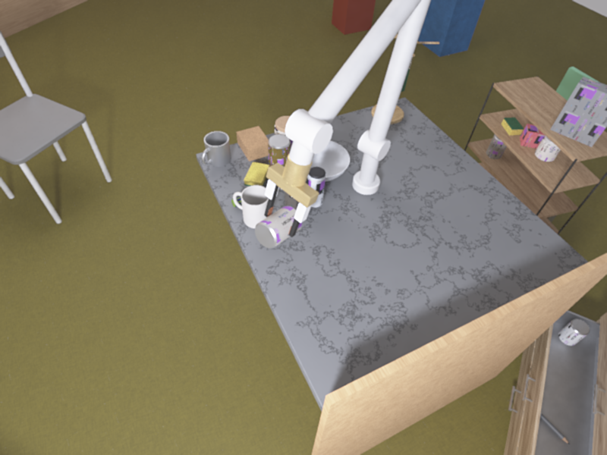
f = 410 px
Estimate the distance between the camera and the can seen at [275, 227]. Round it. about 3 ft
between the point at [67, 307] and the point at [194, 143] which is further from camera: the point at [194, 143]
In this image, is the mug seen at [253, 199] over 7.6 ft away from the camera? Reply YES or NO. NO
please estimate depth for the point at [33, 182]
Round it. about 7 ft
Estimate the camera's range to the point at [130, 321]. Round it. about 6 ft
